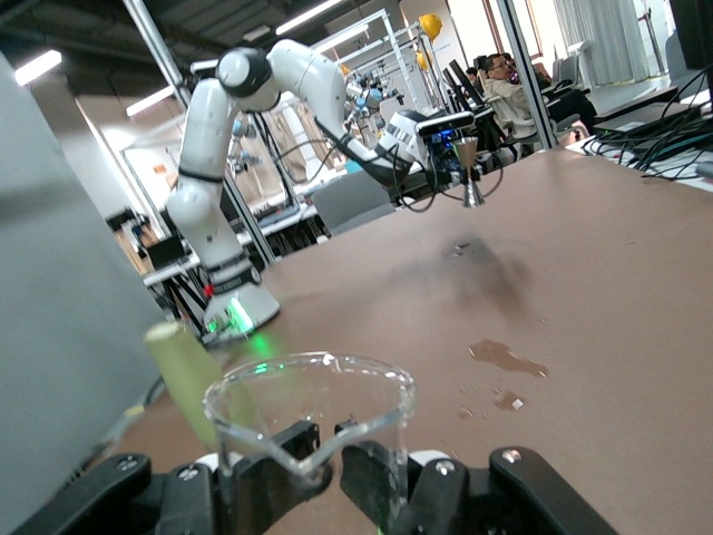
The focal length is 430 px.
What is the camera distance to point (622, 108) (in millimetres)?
1389

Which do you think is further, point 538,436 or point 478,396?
point 478,396

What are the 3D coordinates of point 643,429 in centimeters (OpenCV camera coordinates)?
(26.6, 15.0, 39.9)

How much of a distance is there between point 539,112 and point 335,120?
942mm

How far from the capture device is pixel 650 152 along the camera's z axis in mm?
1004

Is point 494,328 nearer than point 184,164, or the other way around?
point 494,328

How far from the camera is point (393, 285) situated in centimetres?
99.7

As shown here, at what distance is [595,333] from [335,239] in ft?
4.111

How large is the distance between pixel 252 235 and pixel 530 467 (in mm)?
1755

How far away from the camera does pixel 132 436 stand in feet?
2.785

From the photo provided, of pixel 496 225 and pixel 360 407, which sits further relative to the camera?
pixel 496 225

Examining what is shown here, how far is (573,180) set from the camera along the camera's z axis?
3.721 ft

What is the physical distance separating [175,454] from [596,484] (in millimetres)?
633

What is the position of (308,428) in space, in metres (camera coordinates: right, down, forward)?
(-0.013, 0.042, 0.114)

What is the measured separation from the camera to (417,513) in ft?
0.323

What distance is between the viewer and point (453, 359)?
629 mm

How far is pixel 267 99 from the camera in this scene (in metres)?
0.962

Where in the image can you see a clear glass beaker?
(309, 417)
